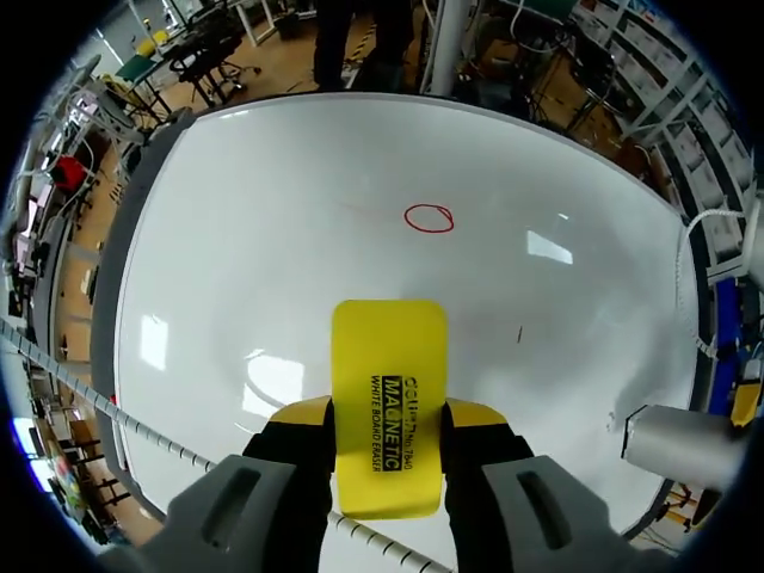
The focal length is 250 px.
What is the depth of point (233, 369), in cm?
17.2
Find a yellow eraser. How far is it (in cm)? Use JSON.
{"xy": [388, 343], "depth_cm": 9.4}
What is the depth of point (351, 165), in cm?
20.0
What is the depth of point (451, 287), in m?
0.181
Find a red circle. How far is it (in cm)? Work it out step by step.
Location: (442, 209)
Edges: (405, 219), (453, 219)
Size in the image = 453 - 405 = 48 px
Physical size ~ 3.8 cm
Depth = focal length * physical size / size in the image = 250 * 3.8 / 48 = 19.8 cm
